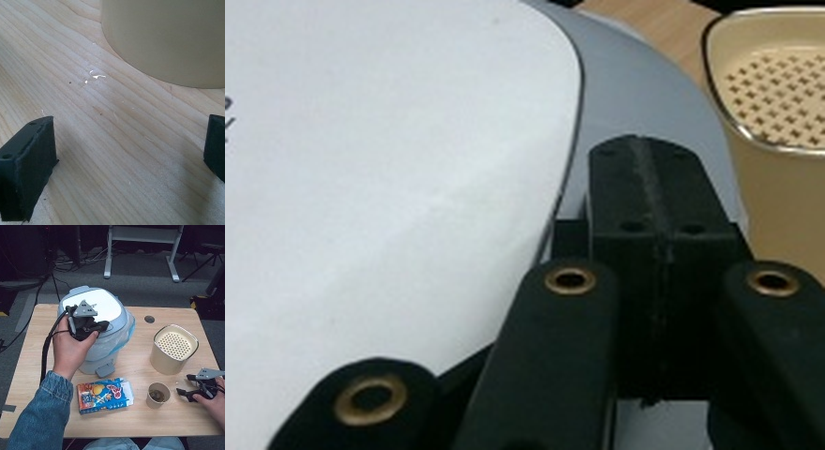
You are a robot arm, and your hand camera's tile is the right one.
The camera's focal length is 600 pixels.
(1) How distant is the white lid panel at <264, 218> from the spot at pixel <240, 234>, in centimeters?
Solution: Estimated: 0.5 cm.
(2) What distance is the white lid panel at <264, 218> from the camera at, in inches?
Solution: I'd say 4.9 in.
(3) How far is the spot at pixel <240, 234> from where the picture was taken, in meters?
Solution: 0.123 m, roughly.
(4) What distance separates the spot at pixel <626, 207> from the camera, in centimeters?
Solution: It's about 9.0 cm away.
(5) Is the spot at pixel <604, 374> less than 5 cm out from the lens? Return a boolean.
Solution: false
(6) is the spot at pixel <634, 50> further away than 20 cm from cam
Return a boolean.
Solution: false
